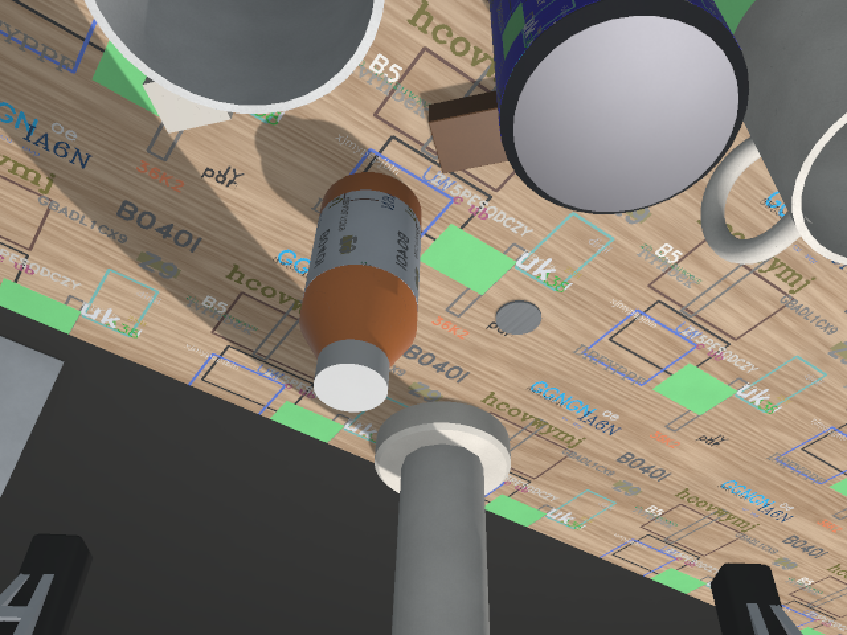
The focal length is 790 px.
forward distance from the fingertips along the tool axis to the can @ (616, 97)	14.7 cm
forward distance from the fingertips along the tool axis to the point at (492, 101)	24.6 cm
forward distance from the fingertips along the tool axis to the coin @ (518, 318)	25.1 cm
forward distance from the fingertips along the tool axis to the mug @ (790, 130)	17.9 cm
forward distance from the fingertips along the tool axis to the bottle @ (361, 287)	17.3 cm
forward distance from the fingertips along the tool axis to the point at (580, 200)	14.6 cm
